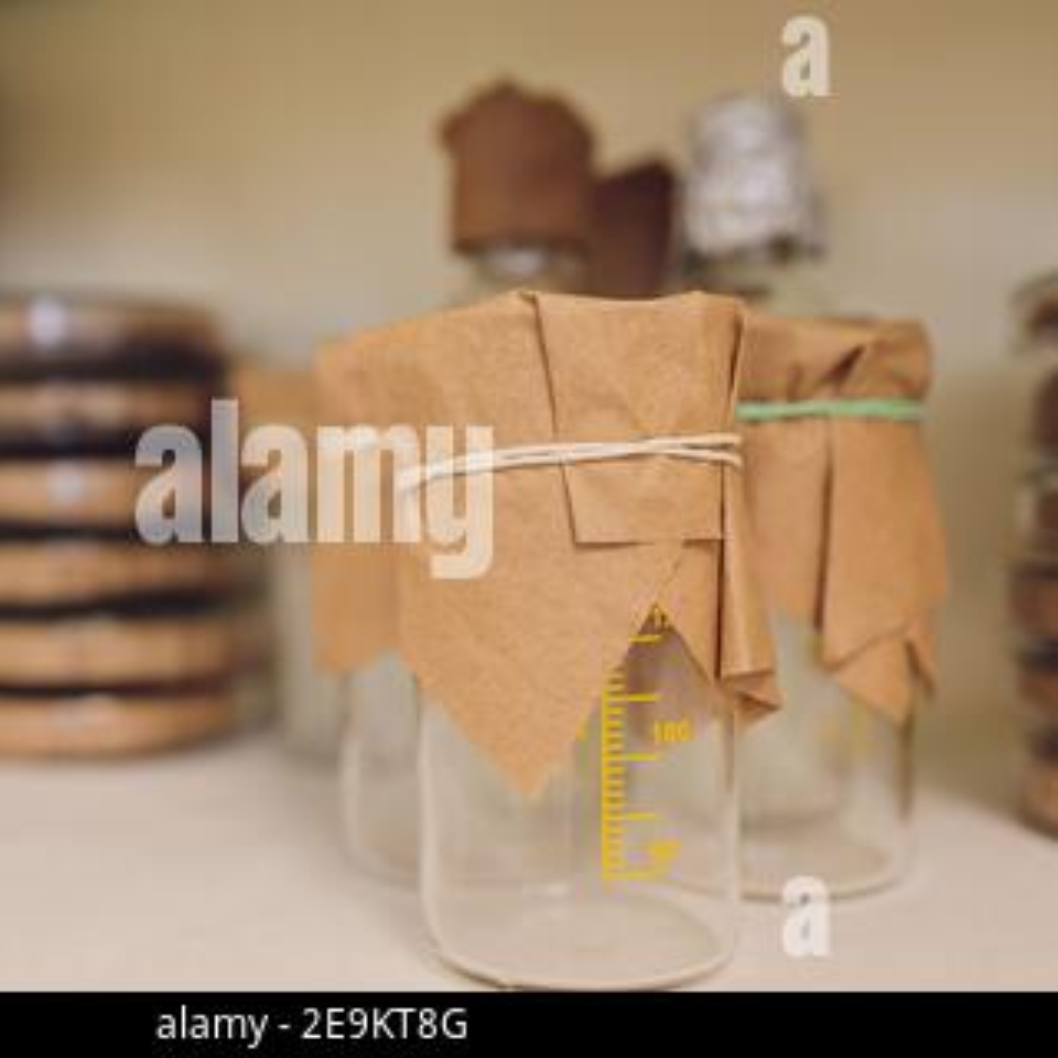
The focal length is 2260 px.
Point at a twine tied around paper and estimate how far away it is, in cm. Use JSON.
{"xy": [576, 454], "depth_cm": 38.7}
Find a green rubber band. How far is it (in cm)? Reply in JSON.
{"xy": [831, 411], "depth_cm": 44.4}
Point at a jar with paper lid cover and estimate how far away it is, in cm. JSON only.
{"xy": [580, 633], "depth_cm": 38.9}
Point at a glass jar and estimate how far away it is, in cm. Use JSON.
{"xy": [593, 841], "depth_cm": 43.8}
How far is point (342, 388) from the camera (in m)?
0.431
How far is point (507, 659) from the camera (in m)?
0.392
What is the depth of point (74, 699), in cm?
58.9
